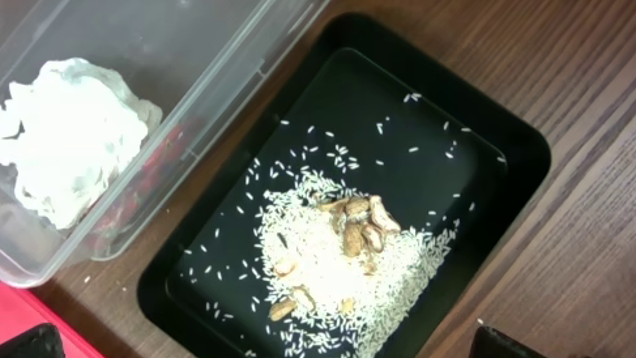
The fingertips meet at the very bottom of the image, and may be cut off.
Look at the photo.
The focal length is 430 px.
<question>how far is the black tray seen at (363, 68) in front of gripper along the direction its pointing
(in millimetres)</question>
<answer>Around 276 mm forward.</answer>
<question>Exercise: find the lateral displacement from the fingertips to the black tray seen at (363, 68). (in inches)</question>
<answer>I'd say 3 in right.</answer>
